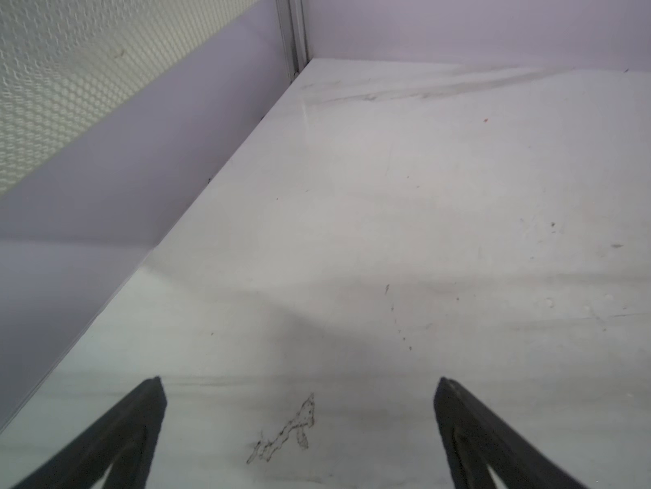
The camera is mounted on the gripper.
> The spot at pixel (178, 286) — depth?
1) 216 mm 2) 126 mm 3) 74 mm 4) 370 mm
1)
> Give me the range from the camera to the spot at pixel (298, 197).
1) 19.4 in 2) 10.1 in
2)
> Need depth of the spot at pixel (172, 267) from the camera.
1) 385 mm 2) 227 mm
2)
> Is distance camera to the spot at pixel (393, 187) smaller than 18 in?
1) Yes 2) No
1)
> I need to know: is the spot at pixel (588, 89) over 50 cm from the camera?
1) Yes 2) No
2)
